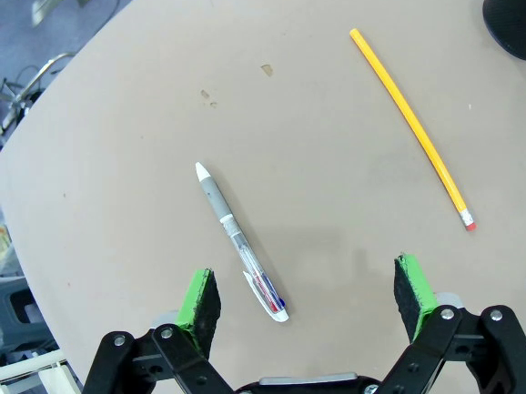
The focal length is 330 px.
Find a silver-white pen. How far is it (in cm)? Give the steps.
Pixel: (241, 242)
Endpoints: (195, 169), (282, 321)
Span in pixels = √((282 − 195)² + (321 − 169)²) = 175 px
True span ≈ 13.9 cm
Distance = focal length × true span / span in pixels = 330 × 13.9 / 175 = 26.2 cm
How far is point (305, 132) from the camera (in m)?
0.258
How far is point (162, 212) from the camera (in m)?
0.272
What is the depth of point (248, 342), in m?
0.247
